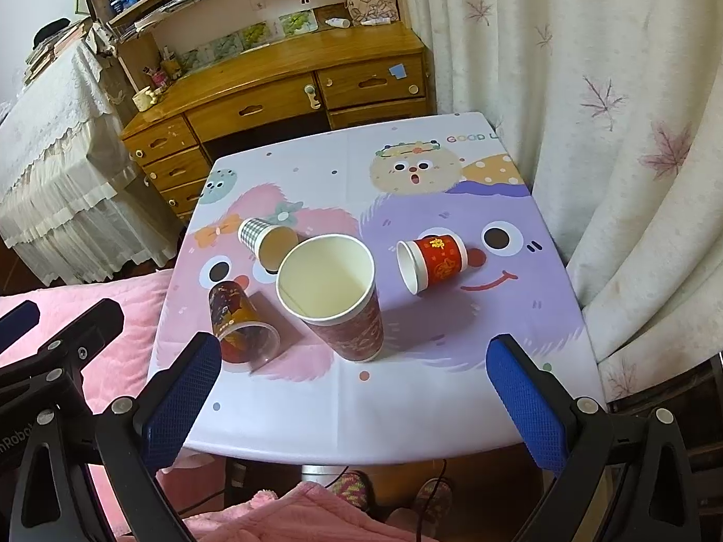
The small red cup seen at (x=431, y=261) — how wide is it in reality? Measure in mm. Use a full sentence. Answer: The width across the small red cup seen at (x=431, y=261) works out to 67 millimetres.
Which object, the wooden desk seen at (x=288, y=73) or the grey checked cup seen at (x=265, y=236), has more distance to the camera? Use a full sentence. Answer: Of the wooden desk seen at (x=288, y=73) and the grey checked cup seen at (x=265, y=236), the more remote from the camera is the wooden desk.
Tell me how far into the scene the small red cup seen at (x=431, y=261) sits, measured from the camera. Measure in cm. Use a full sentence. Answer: The z-distance from the camera to the small red cup seen at (x=431, y=261) is 40.5 centimetres.
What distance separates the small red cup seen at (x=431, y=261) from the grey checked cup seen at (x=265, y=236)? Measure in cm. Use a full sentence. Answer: The Euclidean distance from the small red cup seen at (x=431, y=261) to the grey checked cup seen at (x=265, y=236) measures 24.7 centimetres.
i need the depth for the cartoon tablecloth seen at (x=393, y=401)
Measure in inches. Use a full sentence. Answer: The cartoon tablecloth seen at (x=393, y=401) is at a depth of 14.4 inches.
